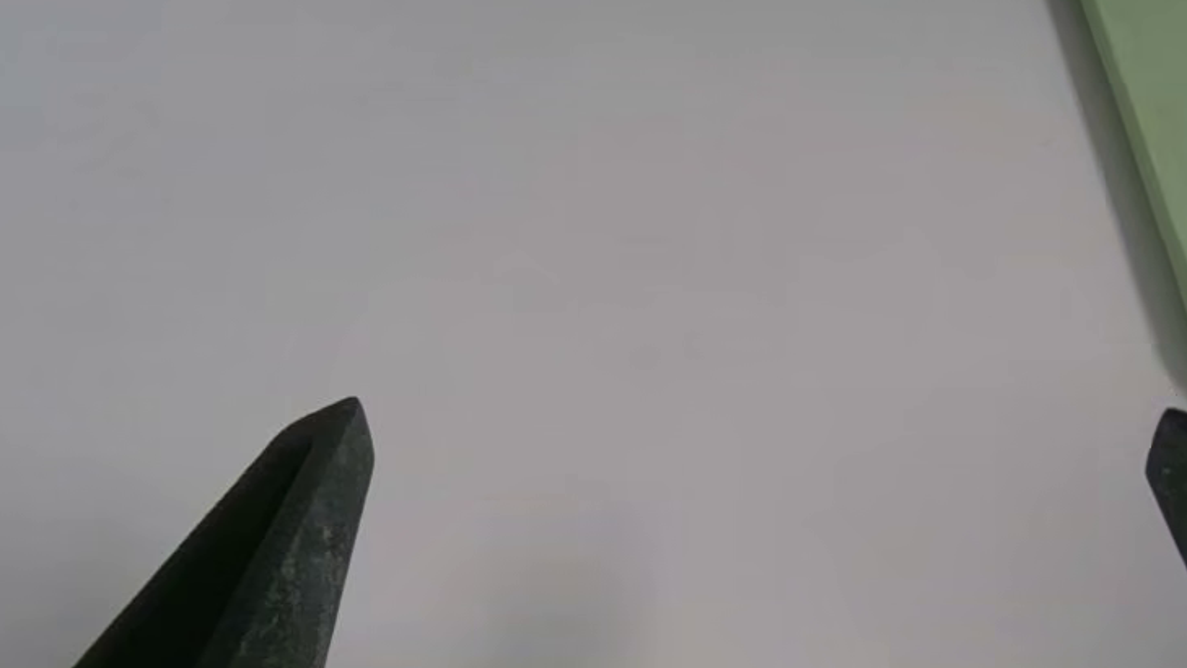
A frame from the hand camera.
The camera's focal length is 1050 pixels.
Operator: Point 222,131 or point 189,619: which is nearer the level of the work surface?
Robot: point 222,131
